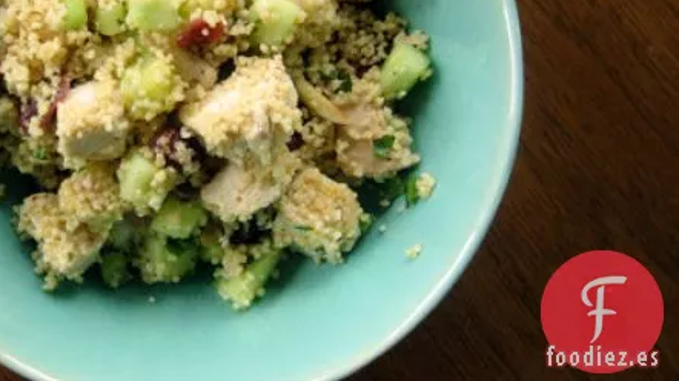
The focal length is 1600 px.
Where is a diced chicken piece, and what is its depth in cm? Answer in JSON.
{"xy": [248, 112], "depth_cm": 37.0}
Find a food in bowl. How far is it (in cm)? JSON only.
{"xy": [188, 76], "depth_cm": 38.6}
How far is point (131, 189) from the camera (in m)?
0.382
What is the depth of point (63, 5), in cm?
38.5
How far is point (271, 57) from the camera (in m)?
0.388
